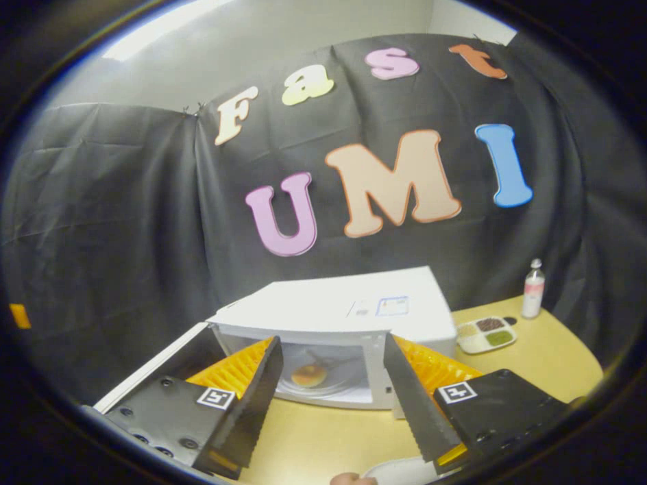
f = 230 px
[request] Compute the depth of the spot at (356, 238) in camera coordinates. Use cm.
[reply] Roughly 67.9 cm from the viewpoint.
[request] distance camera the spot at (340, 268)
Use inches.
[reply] About 28.0 in.
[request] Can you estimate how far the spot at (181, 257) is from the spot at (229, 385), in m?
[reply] 0.988 m or so.
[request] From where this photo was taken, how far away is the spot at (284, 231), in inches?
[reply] Roughly 28.8 in.
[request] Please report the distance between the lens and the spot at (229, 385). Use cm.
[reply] Around 7.8 cm.
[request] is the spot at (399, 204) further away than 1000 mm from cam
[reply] nope
